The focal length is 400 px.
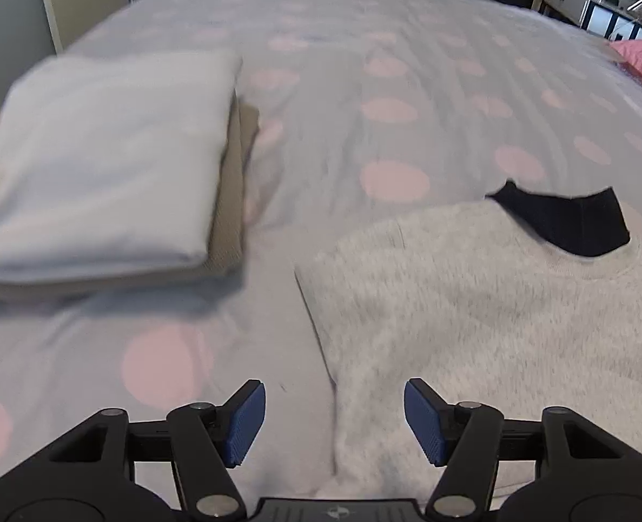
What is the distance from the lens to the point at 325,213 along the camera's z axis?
14.73 inches

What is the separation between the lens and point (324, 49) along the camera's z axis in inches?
25.04

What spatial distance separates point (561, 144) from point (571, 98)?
0.758ft

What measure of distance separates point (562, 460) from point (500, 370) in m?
0.210

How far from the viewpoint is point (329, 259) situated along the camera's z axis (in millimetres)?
309

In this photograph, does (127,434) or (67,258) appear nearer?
(127,434)

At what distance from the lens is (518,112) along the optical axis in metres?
0.552

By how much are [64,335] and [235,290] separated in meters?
0.152

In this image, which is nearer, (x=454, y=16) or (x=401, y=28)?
(x=401, y=28)

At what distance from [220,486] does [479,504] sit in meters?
0.047

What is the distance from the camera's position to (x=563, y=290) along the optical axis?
29.7 centimetres

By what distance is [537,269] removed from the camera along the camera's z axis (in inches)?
12.25

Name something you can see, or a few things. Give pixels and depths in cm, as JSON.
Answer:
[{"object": "polka-dot grey bedspread", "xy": [362, 93], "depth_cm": 53.3}, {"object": "dark collar", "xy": [578, 224], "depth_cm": 33.8}]

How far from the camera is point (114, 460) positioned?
6.9 centimetres

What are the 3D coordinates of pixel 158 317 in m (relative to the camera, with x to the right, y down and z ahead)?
(-0.127, 0.042, 0.296)

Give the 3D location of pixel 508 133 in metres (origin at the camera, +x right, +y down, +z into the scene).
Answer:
(0.259, -0.184, 0.505)

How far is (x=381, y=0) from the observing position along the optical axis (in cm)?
90.7

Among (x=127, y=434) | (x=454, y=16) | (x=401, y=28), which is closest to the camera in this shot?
(x=127, y=434)
